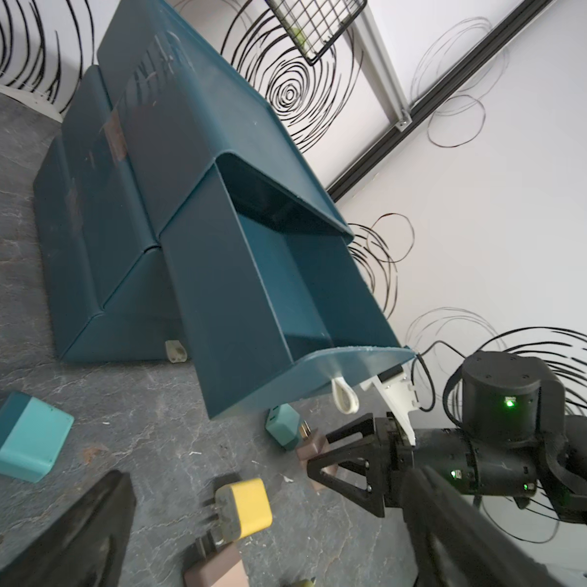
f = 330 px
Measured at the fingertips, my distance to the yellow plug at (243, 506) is 24.2 centimeters.
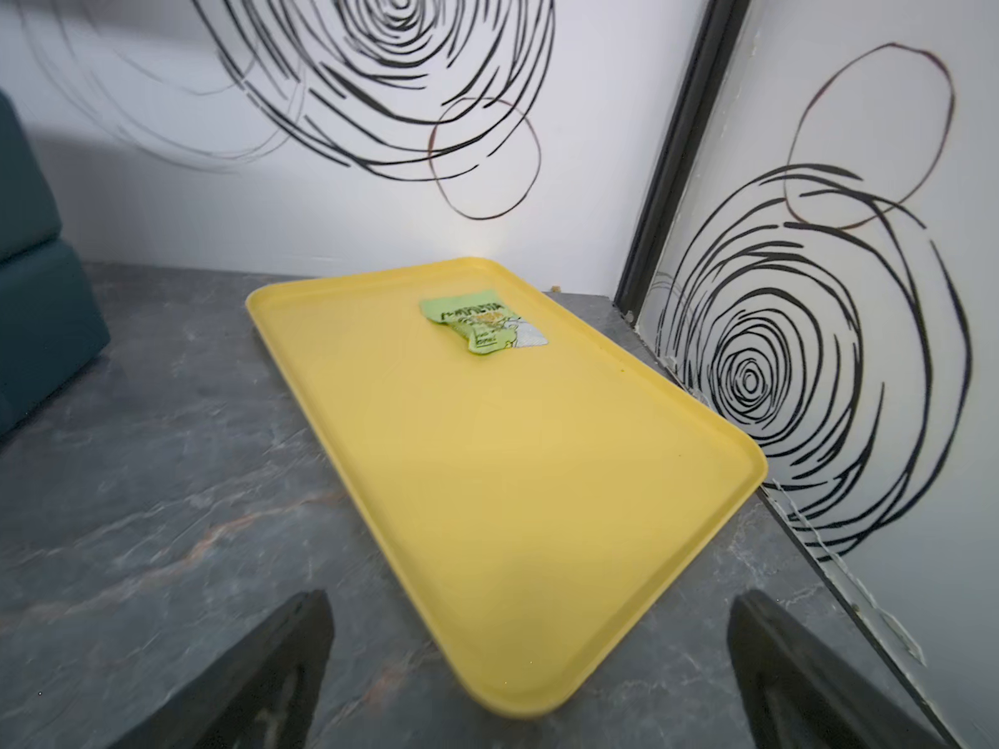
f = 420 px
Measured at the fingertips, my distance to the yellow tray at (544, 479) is 18.1 centimeters.
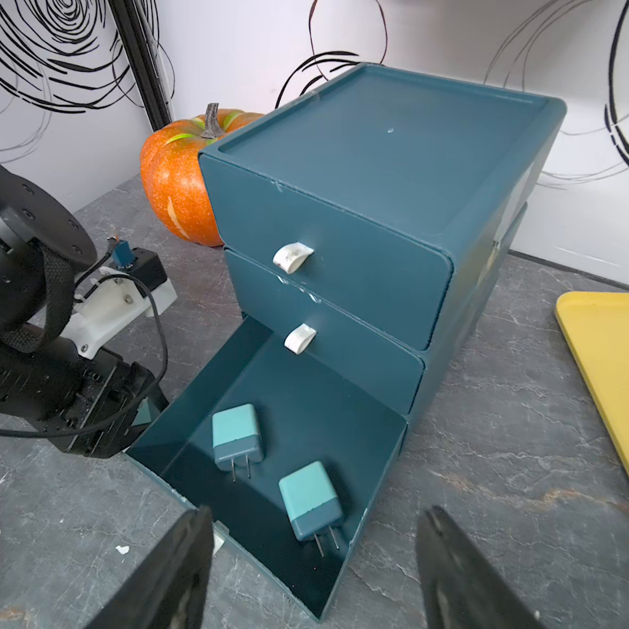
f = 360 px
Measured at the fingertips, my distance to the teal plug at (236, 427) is 24.7 centimeters.
